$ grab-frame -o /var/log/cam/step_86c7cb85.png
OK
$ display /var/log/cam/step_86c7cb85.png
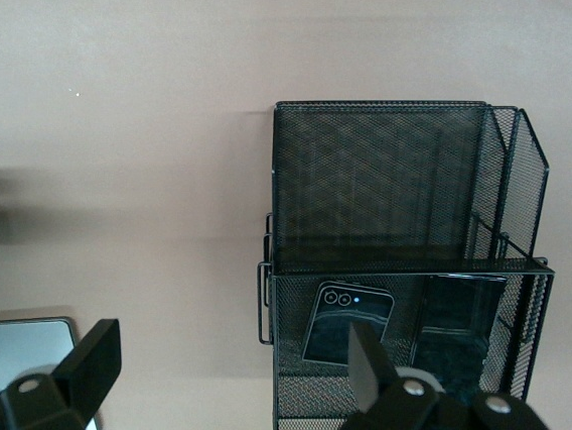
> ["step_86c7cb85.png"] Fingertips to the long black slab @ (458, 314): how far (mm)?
288
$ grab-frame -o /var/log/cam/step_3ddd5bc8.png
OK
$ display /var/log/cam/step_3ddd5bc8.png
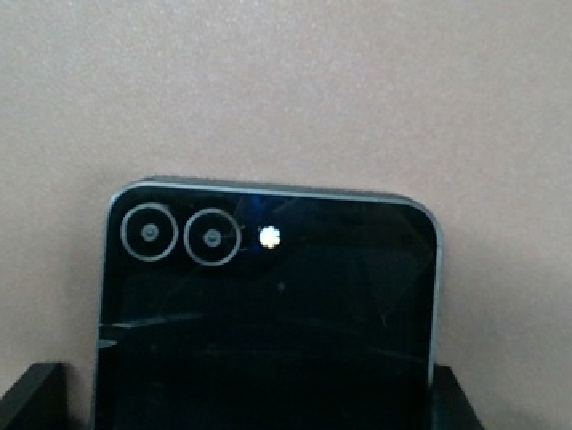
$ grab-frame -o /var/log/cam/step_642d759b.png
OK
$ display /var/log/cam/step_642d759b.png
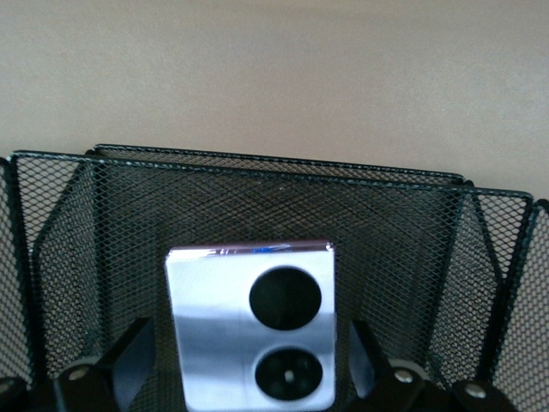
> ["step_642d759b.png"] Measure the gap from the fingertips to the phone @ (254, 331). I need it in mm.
29
